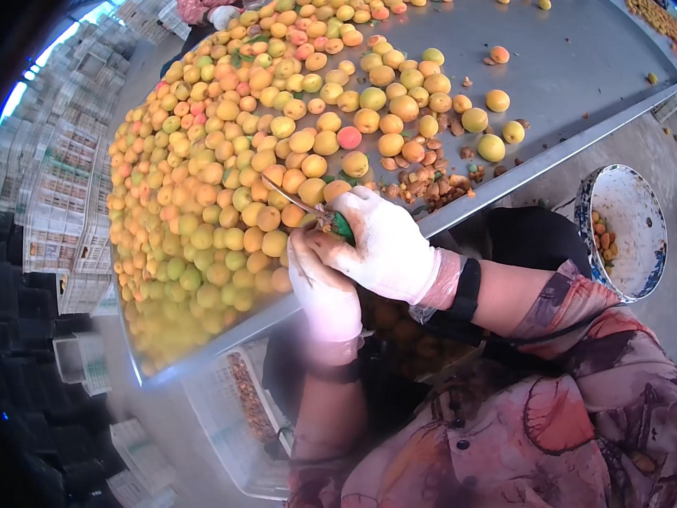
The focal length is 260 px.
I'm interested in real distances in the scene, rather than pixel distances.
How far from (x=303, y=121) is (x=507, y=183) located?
38.5 cm

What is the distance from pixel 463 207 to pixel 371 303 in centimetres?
29.7

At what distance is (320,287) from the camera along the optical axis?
24.7cm

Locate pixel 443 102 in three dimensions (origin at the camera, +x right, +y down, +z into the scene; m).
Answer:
(0.165, -0.253, 0.353)

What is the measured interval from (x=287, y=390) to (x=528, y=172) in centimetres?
47.4

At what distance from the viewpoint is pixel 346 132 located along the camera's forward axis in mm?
395

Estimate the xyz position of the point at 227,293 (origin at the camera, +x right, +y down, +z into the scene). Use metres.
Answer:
(-0.193, 0.065, 0.420)

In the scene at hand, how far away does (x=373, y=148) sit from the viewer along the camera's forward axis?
1.403 feet

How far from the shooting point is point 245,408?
2.541 ft

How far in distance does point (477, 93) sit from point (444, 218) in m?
0.285

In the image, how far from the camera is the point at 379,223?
0.740ft

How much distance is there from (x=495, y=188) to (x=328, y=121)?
287 mm

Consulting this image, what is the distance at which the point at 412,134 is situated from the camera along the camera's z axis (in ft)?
1.267

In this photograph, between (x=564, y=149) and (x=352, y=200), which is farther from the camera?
(x=564, y=149)

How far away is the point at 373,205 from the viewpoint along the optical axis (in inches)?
9.13

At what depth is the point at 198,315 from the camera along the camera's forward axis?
0.412m

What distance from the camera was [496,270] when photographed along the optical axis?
21.9 cm

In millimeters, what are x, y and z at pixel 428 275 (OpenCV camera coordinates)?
(83, 20, 230)

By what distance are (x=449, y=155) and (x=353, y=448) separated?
44.2 cm
